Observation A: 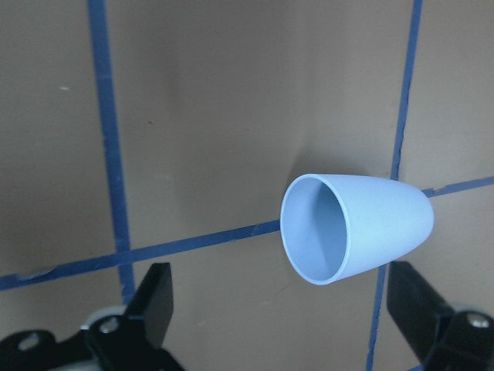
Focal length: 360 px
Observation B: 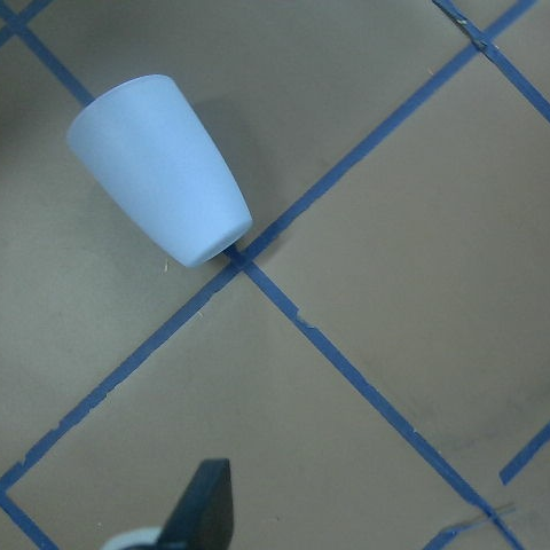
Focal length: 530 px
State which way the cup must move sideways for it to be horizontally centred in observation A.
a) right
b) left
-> b
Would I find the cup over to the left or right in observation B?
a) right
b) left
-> b
